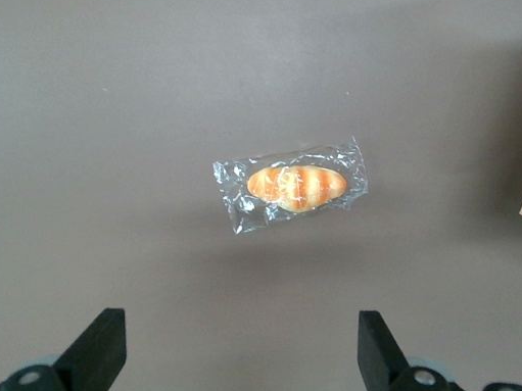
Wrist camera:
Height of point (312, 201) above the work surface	3.0 centimetres
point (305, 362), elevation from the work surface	0.0 centimetres
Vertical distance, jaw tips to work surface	38.0 centimetres
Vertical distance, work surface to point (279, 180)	3.1 centimetres
